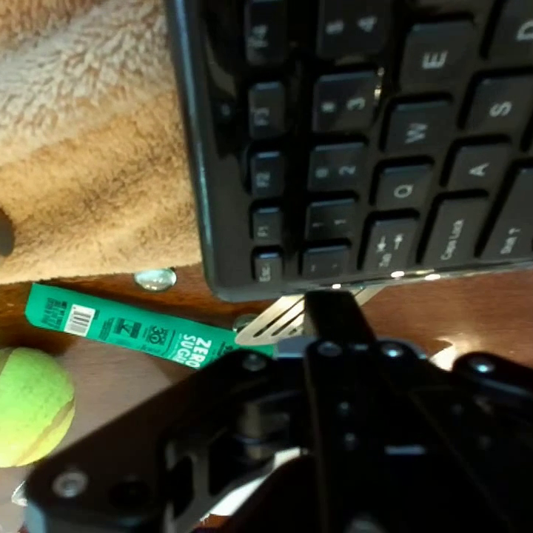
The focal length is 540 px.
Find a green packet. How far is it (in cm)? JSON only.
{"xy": [121, 326], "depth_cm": 26.8}
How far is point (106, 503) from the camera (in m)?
0.084
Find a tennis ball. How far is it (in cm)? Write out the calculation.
Pixel: (13, 407)
Edges: (10, 348), (10, 467)
Span in the image = 467 - 348 = 119 px
Actual span ≈ 6.1 cm
Distance from the camera = focal length × actual span / span in the image = 540 × 6.1 / 119 = 27.7 cm
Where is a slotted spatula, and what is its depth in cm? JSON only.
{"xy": [272, 322], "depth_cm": 23.8}
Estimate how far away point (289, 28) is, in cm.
11.2
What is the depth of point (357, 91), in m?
0.122
